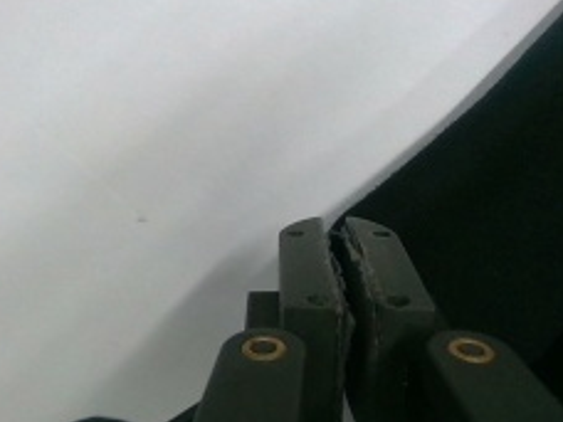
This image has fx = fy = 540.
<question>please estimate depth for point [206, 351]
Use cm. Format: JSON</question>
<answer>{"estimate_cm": 11.9}</answer>
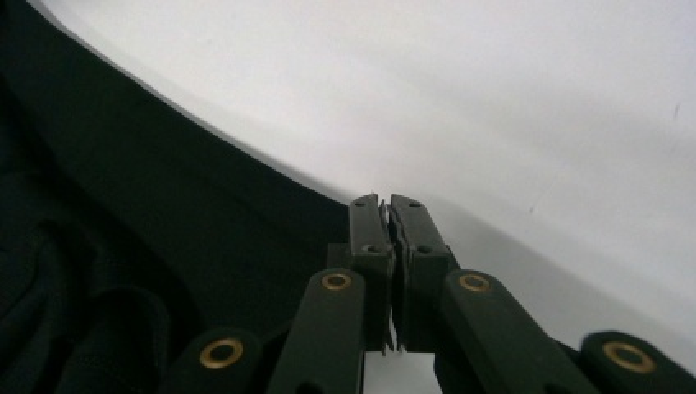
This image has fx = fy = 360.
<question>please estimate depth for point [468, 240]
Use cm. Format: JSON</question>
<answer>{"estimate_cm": 12.6}</answer>
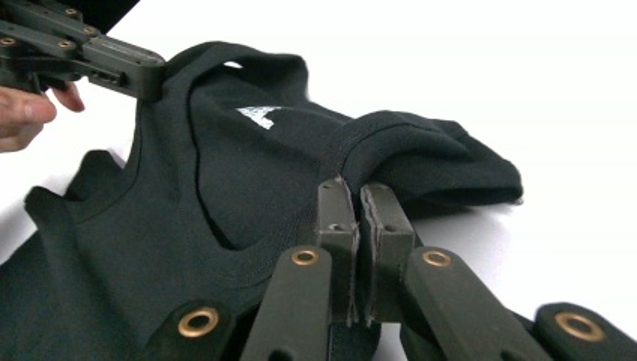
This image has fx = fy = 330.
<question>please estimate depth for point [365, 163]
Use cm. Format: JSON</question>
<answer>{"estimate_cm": 10.3}</answer>
